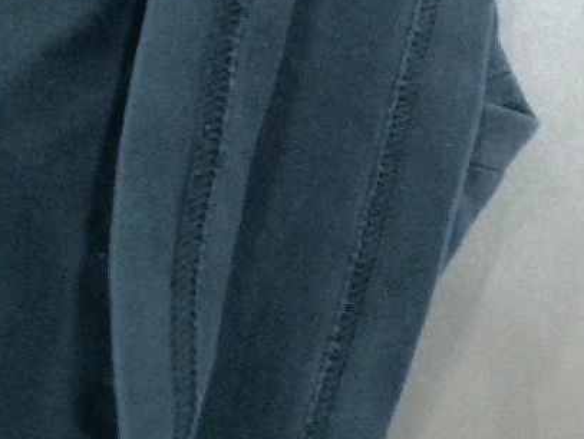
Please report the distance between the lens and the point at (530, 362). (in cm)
Depth: 17.1 centimetres.
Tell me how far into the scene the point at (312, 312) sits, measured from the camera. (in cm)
About 15.3 centimetres.
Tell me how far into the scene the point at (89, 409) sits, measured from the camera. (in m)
Estimated at 0.153 metres.
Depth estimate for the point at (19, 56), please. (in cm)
Approximately 14.8 centimetres.
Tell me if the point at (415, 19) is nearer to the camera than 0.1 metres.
No
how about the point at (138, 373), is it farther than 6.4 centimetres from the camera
Yes
